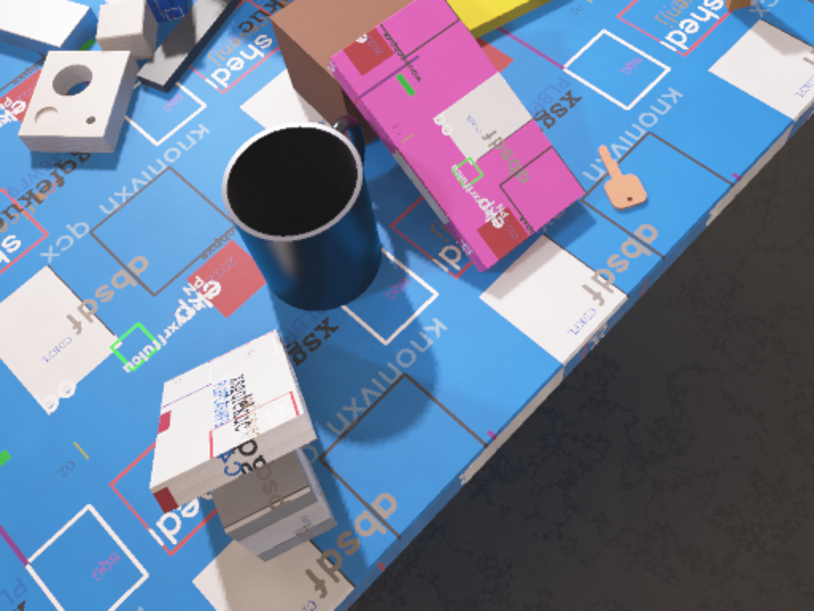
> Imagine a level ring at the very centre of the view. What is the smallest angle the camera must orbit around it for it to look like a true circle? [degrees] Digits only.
27
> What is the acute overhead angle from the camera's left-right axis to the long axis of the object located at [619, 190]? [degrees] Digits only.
73
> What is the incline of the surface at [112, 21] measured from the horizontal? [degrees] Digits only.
0
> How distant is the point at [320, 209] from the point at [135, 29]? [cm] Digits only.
23.0
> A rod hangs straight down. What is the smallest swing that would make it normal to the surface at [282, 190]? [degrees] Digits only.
89
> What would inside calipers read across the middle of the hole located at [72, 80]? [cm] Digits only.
3.4
